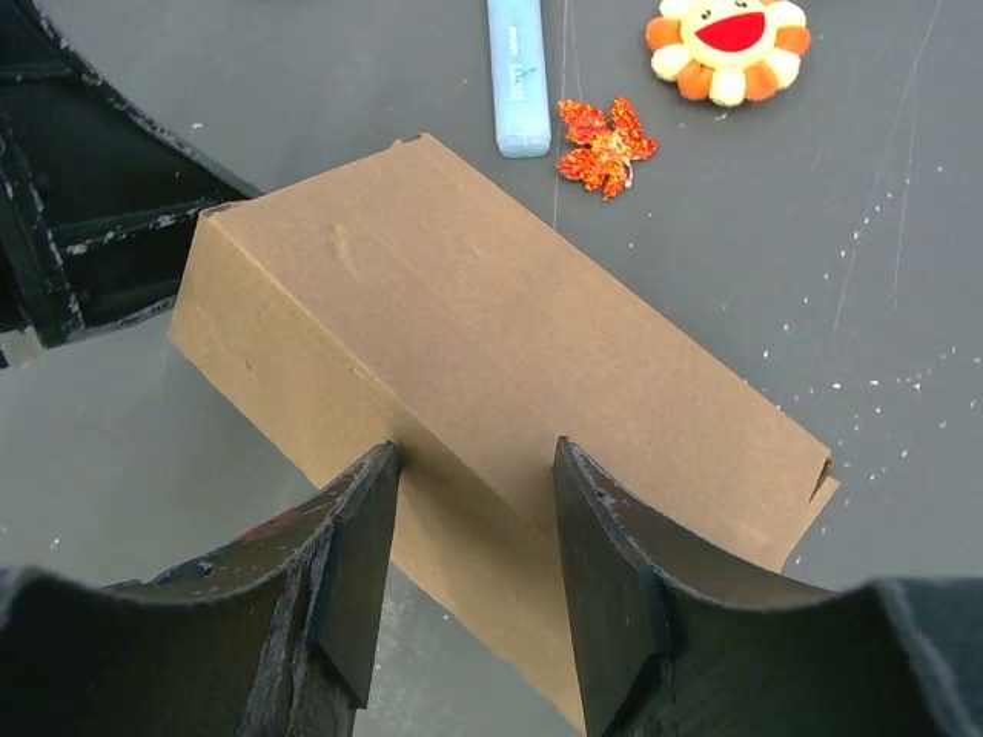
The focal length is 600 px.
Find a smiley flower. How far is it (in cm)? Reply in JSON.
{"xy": [731, 52], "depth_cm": 25.4}
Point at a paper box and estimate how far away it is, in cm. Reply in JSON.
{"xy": [384, 298], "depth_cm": 15.7}
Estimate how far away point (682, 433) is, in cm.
17.0
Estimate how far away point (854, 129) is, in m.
0.27
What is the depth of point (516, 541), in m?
0.14
